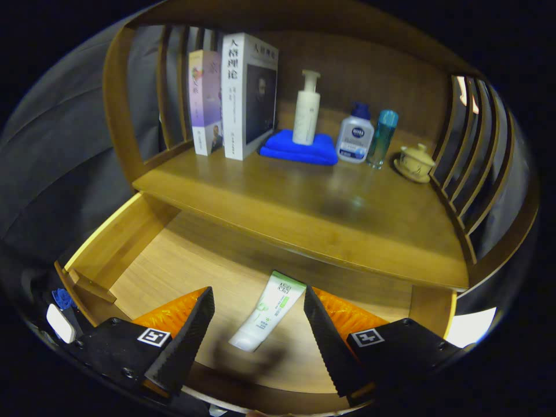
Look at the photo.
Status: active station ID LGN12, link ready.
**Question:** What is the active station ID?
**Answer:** LGN12

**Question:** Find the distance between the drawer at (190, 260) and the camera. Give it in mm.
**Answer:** 283 mm.

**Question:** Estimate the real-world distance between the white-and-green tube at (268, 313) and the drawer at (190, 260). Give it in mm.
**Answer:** 162 mm.

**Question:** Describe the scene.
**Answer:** A wide-angle view shows a brown wooden shelf unit with an open drawer below it. Books, bottles, a folded blue item and a small lidded pot sit on the shelf, and a tube lies in the drawer. Two black gripper fingers with orange pads reach in from the bottom.

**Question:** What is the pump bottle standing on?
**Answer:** It is standing on the folded blue item.

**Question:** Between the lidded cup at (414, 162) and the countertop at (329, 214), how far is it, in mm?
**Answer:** 252 mm.

